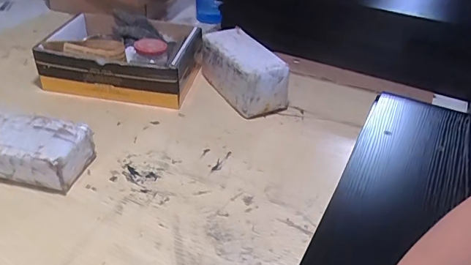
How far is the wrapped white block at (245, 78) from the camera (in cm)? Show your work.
Opposite edges: (205, 34), (284, 108)
Physical size ≈ 23.7 cm
Apparent size = √((284 - 205)² + (108 - 34)²) = 108 px
Focal length ≈ 410 px
Depth = focal length × physical size / apparent size = 410 × 23.7 / 108 = 90.0 cm
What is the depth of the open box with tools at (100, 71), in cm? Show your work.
Opposite edges: (33, 46), (199, 69)
Physical size ≈ 37.7 cm
Apparent size = √((199 - 33)² + (69 - 46)²) = 168 px
Depth = focal length × physical size / apparent size = 410 × 37.7 / 168 = 92.0 cm
